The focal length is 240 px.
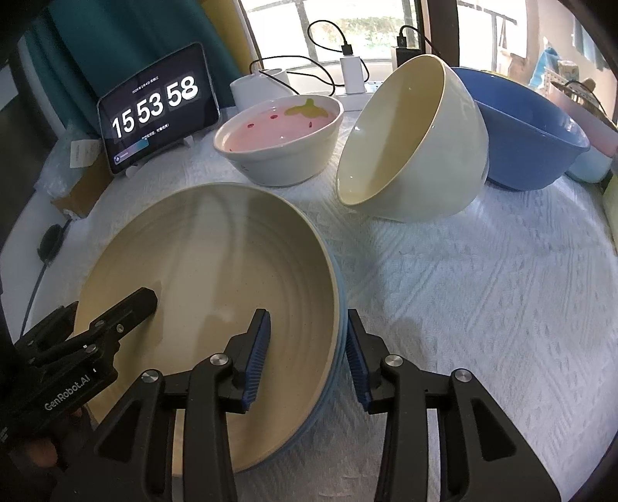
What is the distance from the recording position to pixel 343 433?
9.6cm

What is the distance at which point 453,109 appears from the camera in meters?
0.076

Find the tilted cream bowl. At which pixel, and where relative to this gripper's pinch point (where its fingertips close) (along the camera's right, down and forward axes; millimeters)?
(420, 154), offset (47, -78, -44)

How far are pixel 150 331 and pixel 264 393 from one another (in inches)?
3.79

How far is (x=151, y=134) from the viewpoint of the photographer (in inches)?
12.42

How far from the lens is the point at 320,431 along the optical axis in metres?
0.099

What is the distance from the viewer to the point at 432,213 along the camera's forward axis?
121 millimetres

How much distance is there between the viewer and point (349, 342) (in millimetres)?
95

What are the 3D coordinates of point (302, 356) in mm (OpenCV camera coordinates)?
(-2, 50, 106)

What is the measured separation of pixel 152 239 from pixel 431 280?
0.205 metres

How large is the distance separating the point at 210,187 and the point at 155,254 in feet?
0.226

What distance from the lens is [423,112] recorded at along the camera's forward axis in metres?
0.140

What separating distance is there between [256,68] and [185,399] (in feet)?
1.348

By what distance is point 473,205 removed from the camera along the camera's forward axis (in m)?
0.157

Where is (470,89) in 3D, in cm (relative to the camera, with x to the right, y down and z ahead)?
(17.9, -17.8, 16.6)

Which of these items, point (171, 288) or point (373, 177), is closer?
point (171, 288)

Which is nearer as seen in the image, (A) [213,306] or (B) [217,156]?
(A) [213,306]

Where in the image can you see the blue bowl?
(529, 131)

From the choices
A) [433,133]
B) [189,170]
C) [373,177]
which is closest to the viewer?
[433,133]
